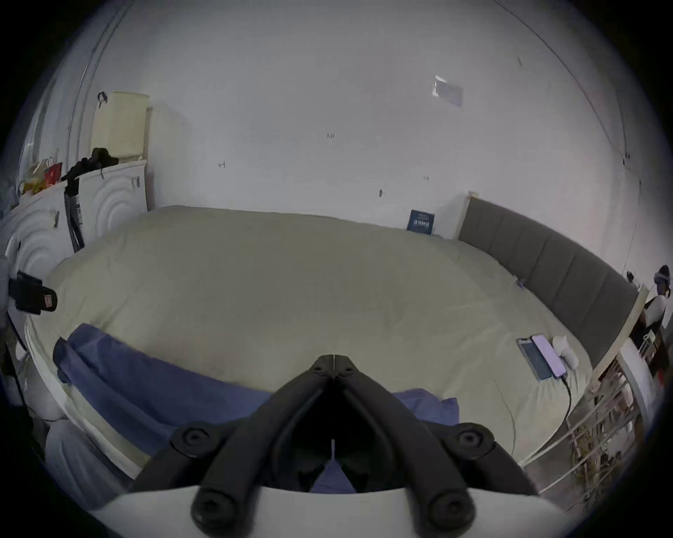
| depth to the surface at (228, 330) (inches) | 12.0 |
| the surface at (338, 230)-the surface at (246, 352) closer to camera | surface at (246, 352) |
| the surface at (340, 374) depth (inches) | 3.3 |
| depth to the surface at (383, 153) (inches) | 39.7 |
